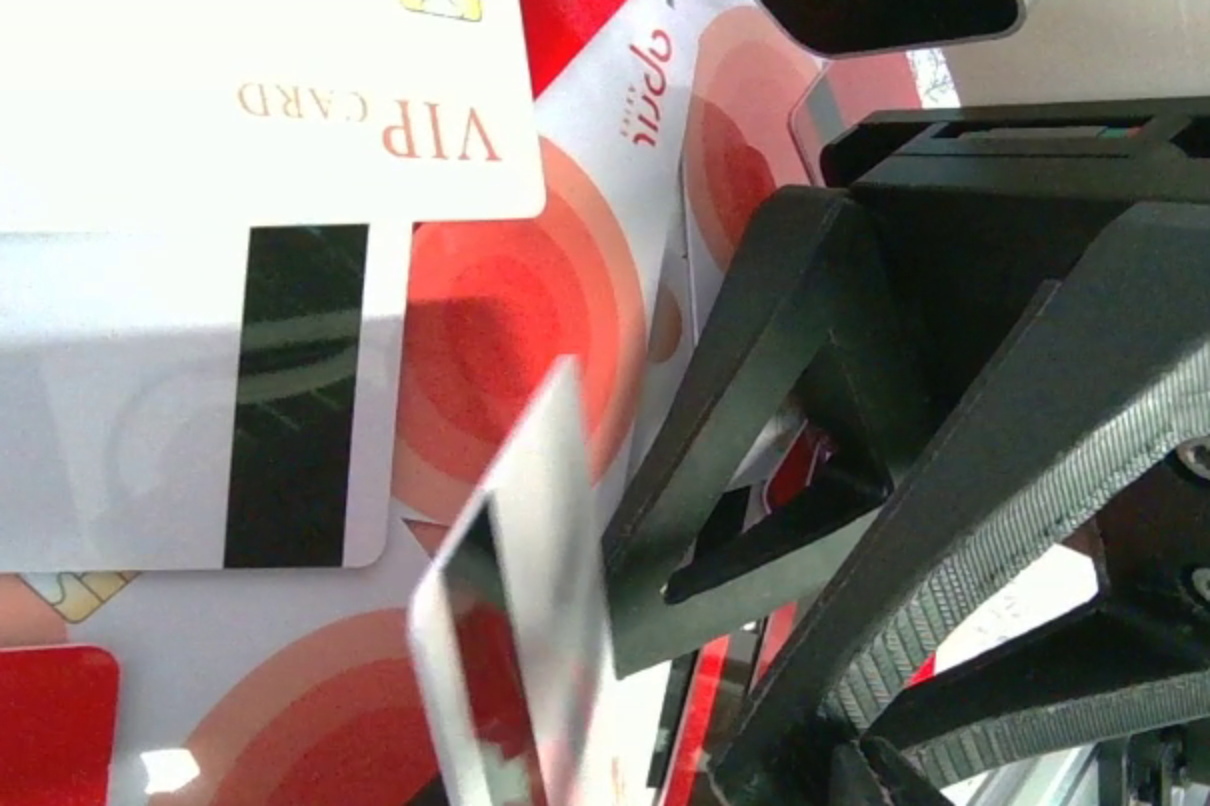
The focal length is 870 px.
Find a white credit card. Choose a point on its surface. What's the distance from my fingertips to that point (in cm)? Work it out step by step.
Where the fingertips would meet: at (684, 784), depth ≈ 9.5 cm
White credit card: at (107, 399), depth ≈ 7.9 cm
Forward = object depth − fingertip depth = 7.9 − 9.5 = -1.6 cm
Right of the fingertips ≈ -5.4 cm
Down from the fingertips ≈ -4.1 cm
Distance = √(forward² + right² + down²) = √((-1.6)² + (-5.4)² + (-4.1)²) = 7.0 cm
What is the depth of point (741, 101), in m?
0.153
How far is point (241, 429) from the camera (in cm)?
8.8
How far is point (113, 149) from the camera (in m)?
0.078
